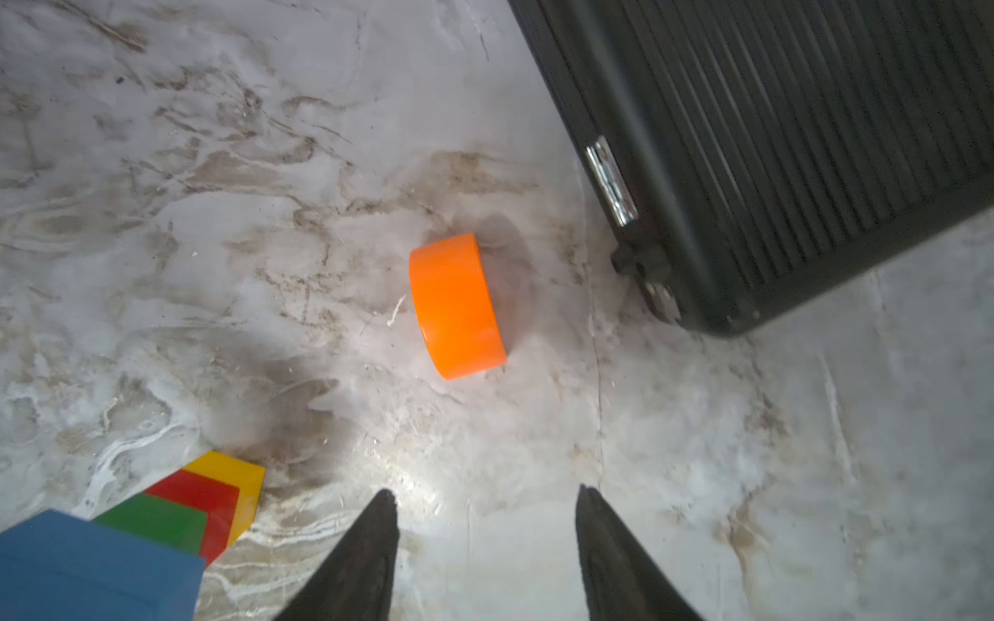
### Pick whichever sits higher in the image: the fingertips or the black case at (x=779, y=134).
the black case at (x=779, y=134)

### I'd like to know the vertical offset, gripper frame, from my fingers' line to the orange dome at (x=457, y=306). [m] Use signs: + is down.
-0.023

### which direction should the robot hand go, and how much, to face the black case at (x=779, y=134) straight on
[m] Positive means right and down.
[+0.094, -0.084]

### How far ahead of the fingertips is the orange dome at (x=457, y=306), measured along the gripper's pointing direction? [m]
0.069

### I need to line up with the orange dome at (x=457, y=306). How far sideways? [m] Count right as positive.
-0.015

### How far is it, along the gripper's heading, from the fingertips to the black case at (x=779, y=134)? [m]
0.064

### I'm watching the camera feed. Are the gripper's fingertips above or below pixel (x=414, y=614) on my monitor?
above

